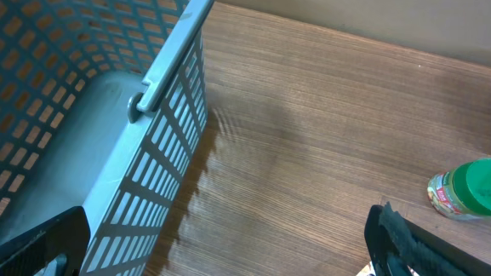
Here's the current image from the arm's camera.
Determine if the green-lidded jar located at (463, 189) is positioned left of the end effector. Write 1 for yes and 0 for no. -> 0
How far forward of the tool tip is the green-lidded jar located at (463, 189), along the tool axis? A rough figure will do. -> 19cm.
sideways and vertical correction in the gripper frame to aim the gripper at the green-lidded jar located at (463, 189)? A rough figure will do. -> Right: 29cm; down: 15cm.
